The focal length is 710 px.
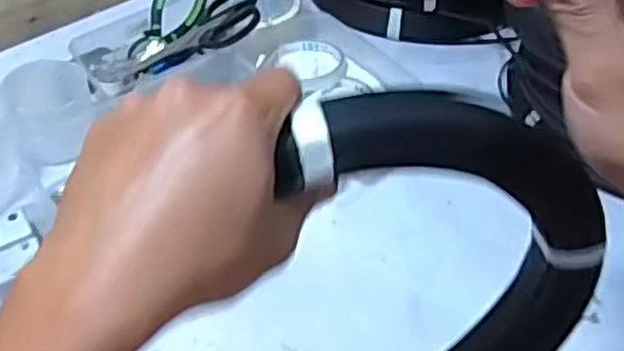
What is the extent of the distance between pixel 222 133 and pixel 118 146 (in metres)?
0.043

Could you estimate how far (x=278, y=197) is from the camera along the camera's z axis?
30.6cm

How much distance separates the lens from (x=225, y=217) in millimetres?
265

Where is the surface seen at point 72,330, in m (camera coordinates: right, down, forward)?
(-0.084, 0.053, 0.243)

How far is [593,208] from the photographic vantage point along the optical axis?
0.388 meters

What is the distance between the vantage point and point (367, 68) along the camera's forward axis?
742mm

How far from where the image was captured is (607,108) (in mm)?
283

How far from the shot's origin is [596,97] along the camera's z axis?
11.17 inches

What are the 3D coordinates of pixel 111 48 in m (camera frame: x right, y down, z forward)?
(-0.226, -0.143, 0.768)

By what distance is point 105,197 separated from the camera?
0.263 meters

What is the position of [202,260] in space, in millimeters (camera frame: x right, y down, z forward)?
(-41, 31, 262)

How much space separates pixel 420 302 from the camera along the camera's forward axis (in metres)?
0.608

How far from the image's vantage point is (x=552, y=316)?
446 millimetres
